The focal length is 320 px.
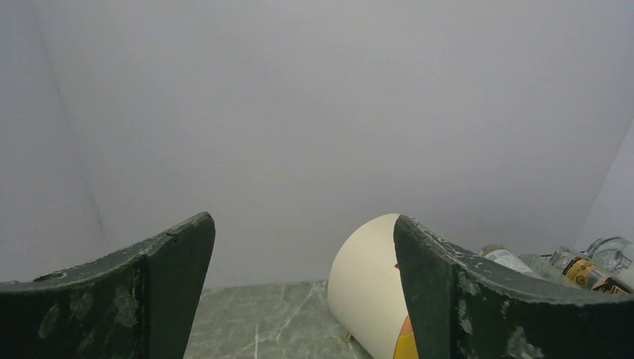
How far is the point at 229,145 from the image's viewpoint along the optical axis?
2.104 feet

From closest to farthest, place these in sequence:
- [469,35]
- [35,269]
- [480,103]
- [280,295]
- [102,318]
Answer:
[102,318] → [35,269] → [469,35] → [480,103] → [280,295]

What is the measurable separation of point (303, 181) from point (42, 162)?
0.45 meters

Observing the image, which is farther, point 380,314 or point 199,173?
point 199,173

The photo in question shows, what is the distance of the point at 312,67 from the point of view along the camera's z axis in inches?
23.80

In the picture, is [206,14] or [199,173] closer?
[206,14]

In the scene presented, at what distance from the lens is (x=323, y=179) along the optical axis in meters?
0.70

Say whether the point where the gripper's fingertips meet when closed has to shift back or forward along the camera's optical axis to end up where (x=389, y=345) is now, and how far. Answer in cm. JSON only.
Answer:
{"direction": "forward", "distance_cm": 32.2}

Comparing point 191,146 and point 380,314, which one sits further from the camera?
point 191,146

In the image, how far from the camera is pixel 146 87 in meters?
0.58

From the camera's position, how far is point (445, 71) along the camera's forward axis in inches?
25.26

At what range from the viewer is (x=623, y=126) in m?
0.75

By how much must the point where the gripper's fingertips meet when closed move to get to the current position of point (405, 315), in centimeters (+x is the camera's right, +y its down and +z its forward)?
(13.2, 17.1, 30.3)

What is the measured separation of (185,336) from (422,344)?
0.08 meters

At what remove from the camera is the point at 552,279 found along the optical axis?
642 millimetres

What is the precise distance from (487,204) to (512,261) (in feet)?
0.78

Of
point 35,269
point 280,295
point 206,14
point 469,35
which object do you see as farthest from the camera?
point 280,295

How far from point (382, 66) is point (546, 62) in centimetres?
35.5

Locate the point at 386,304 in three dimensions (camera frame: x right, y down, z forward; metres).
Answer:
(0.104, 0.182, 0.478)

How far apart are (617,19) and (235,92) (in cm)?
77.8

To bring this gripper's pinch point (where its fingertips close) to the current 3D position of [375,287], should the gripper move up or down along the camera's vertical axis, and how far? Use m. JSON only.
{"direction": "down", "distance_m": 0.147}

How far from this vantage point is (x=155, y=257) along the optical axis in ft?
0.31

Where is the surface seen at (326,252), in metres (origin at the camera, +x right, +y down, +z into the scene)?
(0.025, 0.170, 0.777)

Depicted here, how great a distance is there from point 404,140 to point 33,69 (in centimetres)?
66.1

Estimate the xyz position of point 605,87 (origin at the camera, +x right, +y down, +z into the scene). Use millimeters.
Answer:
(641, -207, 706)

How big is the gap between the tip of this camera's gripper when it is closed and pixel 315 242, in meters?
0.63

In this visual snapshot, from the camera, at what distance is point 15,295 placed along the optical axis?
51 mm
